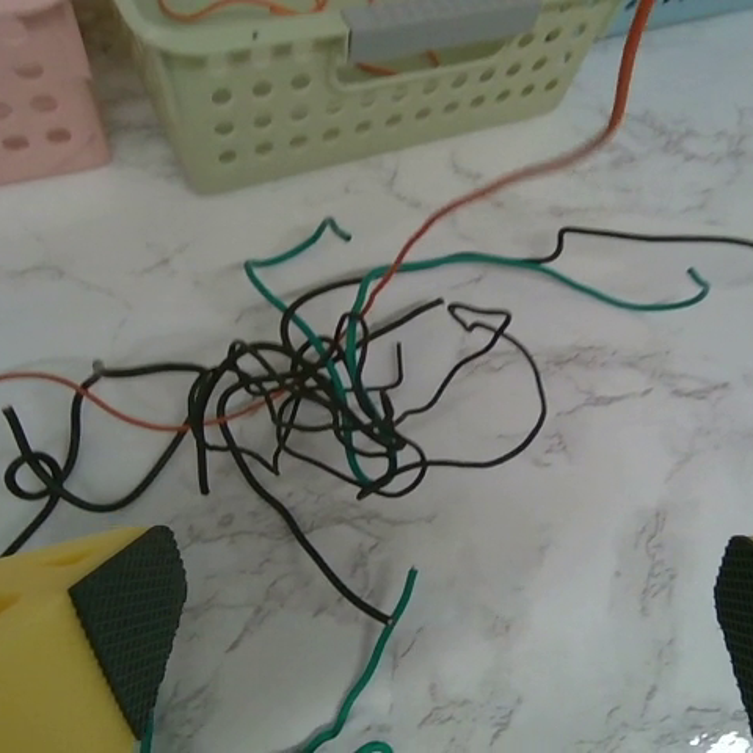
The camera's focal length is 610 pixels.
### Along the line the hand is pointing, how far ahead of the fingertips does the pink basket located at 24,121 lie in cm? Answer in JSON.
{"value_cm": 16.2}

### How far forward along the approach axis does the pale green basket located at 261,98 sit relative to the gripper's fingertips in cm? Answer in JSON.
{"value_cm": 17.0}

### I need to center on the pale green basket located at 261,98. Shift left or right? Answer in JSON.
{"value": "left"}

